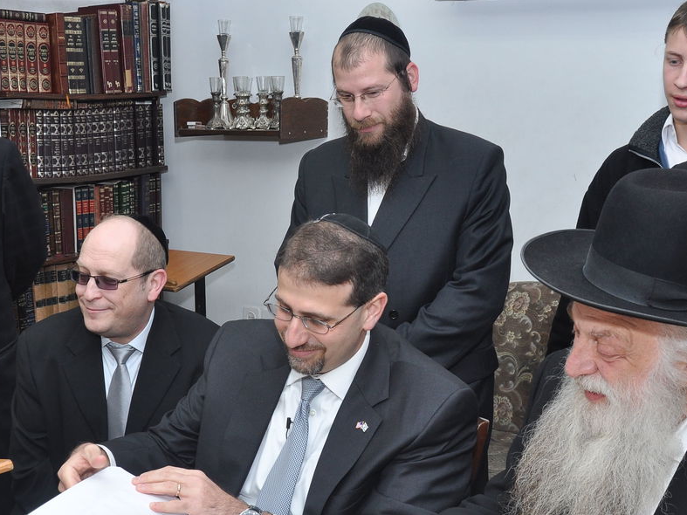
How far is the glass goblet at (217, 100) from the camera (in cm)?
363.0
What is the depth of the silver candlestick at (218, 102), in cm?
363.0
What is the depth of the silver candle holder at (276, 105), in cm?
334.5
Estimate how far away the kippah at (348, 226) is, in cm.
183.0
